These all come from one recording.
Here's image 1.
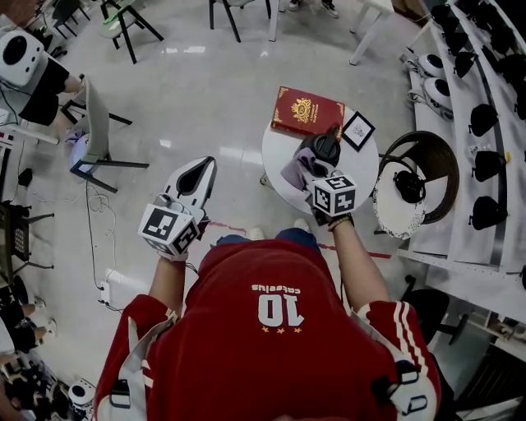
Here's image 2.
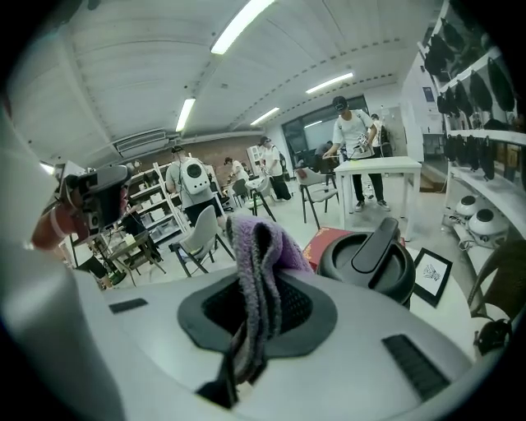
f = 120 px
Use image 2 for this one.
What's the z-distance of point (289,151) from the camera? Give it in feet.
17.4
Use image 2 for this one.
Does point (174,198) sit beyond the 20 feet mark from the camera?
No
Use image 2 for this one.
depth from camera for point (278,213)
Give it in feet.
8.1
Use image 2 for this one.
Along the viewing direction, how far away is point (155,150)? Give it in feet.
9.4
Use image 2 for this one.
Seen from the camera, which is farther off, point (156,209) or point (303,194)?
point (156,209)
